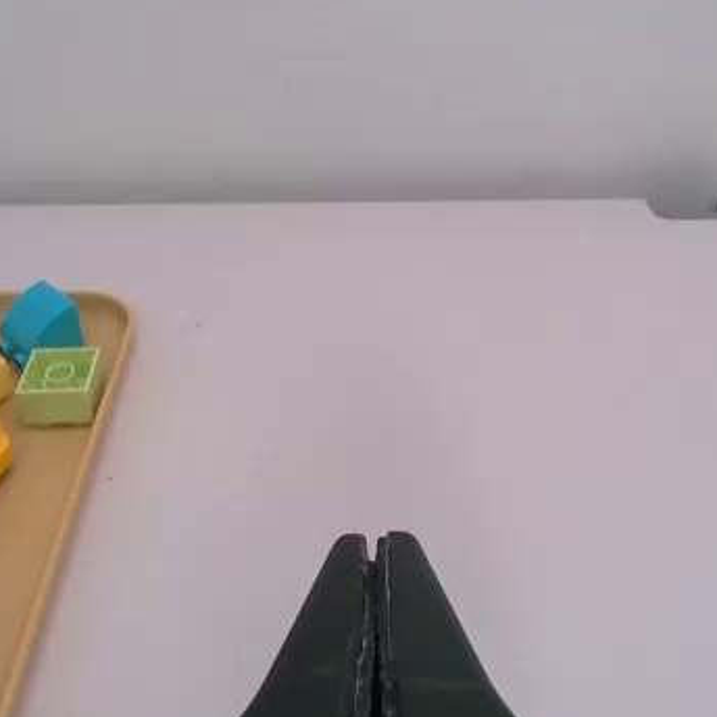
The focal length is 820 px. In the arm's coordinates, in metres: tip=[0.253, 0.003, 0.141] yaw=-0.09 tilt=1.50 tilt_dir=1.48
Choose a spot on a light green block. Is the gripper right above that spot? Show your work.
Light green block: pixel (61, 386)
Spot straight below the gripper: below the picture
Error right in the picture ≈ -0.140 m
Error up in the picture ≈ 0.234 m
Picture right, in the arm's axes = (cos(yaw), sin(yaw)) = (cos(-0.09), sin(-0.09)) = (0.996, -0.090)
Picture up, in the arm's axes = (-sin(yaw), cos(yaw)) = (0.090, 0.996)
Move = error right × picture right + error up × picture up = -0.140 × (0.996, -0.090) + 0.234 × (0.090, 0.996) = (-0.118, 0.246) m
New position = tip + move = (0.253, 0.003) + (-0.118, 0.246) = (0.135, 0.249) m
Length of the move = √((-0.118)² + 0.246²) = 0.273 m
Lined up (within 0.02 m)? 0.273 ≥ 0.02, so no
